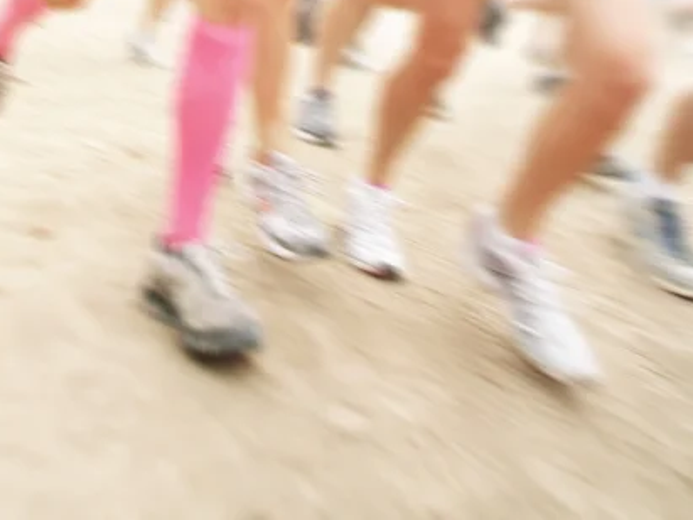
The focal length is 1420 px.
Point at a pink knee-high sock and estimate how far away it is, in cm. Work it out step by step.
Position in the image: (204, 124)
Edge pixels: (182, 243), (221, 26)
Apparent size = sqrt((221 - 182)^2 + (243 - 26)^2) = 220 px
Real size: about 34.0 cm
Distance = focal length * real size / apparent size = 1420 * 34.0 / 220 = 219.5 cm
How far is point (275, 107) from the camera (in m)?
2.626
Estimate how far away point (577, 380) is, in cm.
224.8
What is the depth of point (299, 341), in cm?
225.6
